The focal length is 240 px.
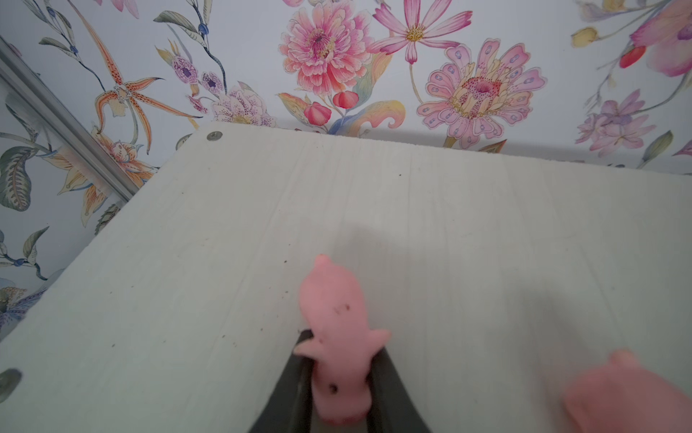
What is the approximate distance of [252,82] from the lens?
0.369 metres

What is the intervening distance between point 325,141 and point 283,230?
0.079 m

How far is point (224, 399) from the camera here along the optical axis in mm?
92

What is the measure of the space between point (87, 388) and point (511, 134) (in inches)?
19.12

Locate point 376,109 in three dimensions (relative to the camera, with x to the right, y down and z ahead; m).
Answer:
(0.060, -0.136, 0.372)

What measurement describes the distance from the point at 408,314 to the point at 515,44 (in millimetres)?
337

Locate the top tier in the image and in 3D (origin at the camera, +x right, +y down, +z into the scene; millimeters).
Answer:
(262, 224), at (-44, 11, 142)

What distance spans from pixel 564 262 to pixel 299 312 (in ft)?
0.439

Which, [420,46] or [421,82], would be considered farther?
[421,82]

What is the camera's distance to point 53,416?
3.57 inches

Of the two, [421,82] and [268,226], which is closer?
[268,226]

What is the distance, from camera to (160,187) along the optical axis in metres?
0.163

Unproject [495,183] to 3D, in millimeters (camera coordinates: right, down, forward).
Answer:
(102, -13, 155)

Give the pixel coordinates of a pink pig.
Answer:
(333, 307)

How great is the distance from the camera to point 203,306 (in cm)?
11.4

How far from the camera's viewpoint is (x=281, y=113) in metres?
0.401

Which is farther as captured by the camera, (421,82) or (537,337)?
(421,82)

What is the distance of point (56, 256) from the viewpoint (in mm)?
483

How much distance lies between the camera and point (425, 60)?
313 millimetres
